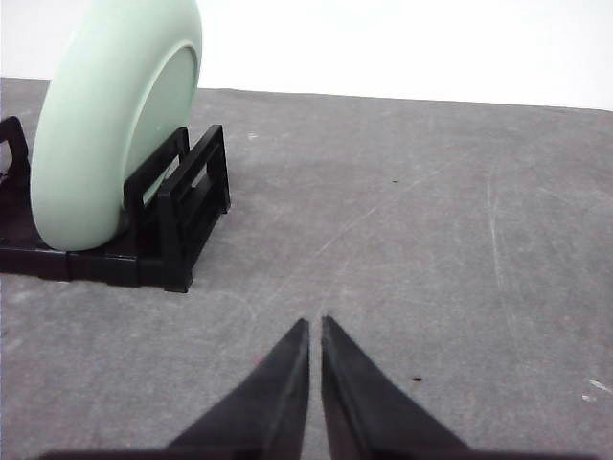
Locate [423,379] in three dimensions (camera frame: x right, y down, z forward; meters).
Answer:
(0.061, 0.085, 0.244)

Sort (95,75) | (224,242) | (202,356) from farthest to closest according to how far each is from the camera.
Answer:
(224,242), (202,356), (95,75)

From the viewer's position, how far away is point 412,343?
26.5 centimetres

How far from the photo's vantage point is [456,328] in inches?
10.92

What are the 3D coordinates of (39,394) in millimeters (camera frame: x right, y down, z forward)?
(-144, 87, 228)

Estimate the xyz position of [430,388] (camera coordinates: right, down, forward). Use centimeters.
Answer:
(6.4, 8.8, 23.9)

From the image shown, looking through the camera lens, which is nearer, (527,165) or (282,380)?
(282,380)

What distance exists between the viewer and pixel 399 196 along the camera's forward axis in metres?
0.417

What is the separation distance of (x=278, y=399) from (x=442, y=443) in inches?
1.17

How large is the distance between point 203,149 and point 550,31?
1.835 feet

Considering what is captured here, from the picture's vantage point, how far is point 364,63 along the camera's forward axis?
0.659 meters

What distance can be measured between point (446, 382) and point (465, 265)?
4.47 inches

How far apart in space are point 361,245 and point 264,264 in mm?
80

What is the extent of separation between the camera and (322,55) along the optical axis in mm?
657

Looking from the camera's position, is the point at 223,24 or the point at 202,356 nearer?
the point at 202,356

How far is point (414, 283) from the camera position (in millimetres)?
313

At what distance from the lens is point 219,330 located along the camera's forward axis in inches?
10.61

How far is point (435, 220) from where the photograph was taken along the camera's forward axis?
0.384 metres

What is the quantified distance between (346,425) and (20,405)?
0.218 m

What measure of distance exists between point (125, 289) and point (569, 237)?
1.159 ft

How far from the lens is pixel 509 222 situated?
38.4 centimetres

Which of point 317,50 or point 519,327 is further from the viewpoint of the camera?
point 317,50

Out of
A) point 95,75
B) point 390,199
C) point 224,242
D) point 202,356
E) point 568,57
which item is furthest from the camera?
point 568,57
